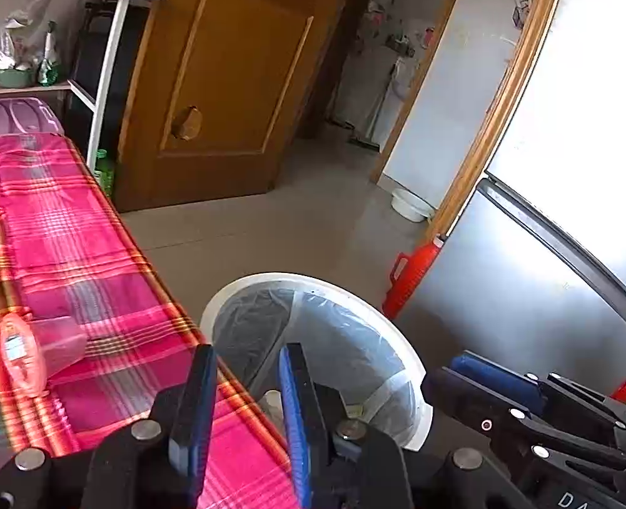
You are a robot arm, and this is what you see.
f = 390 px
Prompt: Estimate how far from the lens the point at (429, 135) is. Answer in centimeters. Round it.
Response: The point at (429, 135) sits about 236 cm away.

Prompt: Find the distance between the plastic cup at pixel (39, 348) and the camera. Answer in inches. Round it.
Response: 6 in, roughly.

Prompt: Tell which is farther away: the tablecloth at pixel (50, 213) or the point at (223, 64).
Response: It would be the point at (223, 64).

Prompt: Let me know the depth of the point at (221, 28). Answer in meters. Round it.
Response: 1.03 m or so.

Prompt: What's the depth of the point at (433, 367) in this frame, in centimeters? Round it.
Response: It's roughly 79 cm from the lens.

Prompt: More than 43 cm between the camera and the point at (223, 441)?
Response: no

